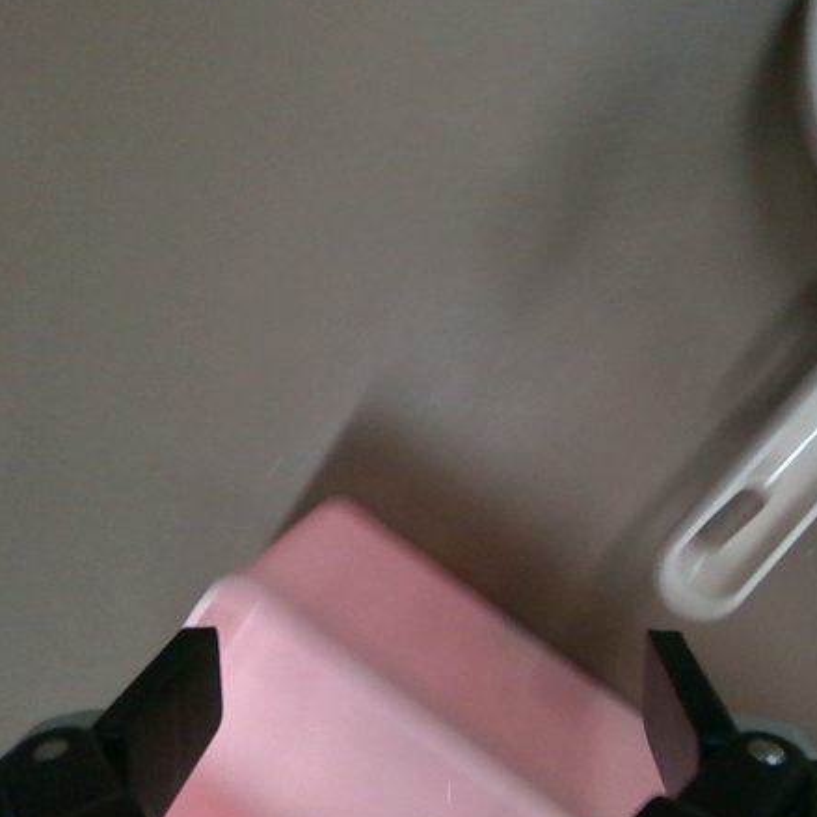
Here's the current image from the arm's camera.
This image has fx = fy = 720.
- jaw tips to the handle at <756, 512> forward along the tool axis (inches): 5.8
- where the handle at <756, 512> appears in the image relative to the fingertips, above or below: above
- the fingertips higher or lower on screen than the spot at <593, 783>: higher
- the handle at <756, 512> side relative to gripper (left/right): right
